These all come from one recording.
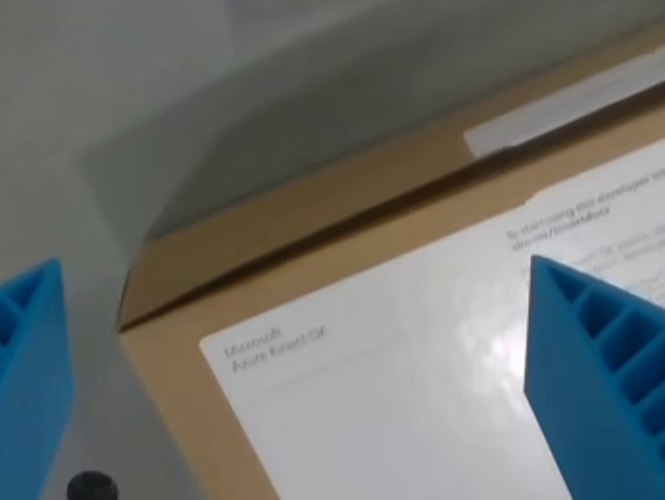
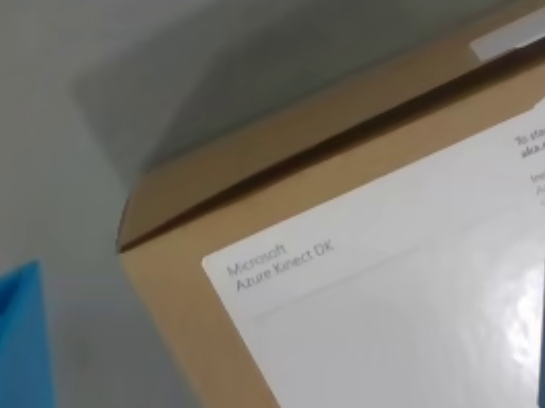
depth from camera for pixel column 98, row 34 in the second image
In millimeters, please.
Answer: The depth at pixel column 98, row 34 in the second image is 375 millimeters.
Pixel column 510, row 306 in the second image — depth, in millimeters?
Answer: By my estimate, pixel column 510, row 306 in the second image is 339 millimeters from the camera.
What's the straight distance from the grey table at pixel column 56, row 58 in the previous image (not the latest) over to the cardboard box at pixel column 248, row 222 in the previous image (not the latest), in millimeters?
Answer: Going straight from the grey table at pixel column 56, row 58 in the previous image (not the latest) to the cardboard box at pixel column 248, row 222 in the previous image (not the latest) covers 76 millimeters.
